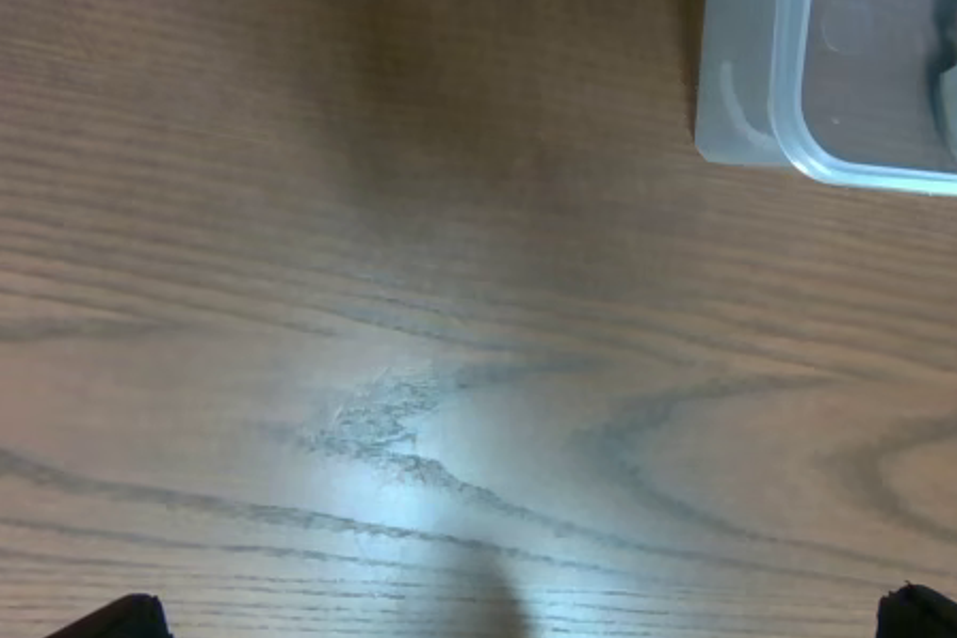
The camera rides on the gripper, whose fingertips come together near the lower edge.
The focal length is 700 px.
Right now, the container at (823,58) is 24.1 centimetres from the gripper tips.
